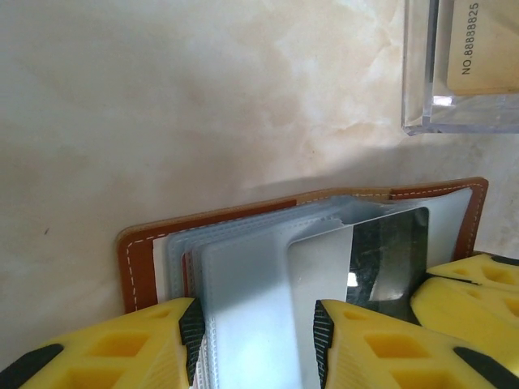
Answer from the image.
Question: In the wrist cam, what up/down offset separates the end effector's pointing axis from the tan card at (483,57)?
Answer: A correction of 6.7 cm up.

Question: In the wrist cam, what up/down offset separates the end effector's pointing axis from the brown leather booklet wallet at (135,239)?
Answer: A correction of 2.5 cm up.

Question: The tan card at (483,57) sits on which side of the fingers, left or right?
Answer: Right, that's it.

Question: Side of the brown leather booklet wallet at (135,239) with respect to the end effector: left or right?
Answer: The brown leather booklet wallet at (135,239)? left.

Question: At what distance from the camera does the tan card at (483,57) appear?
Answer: It's roughly 11.3 cm from the lens.

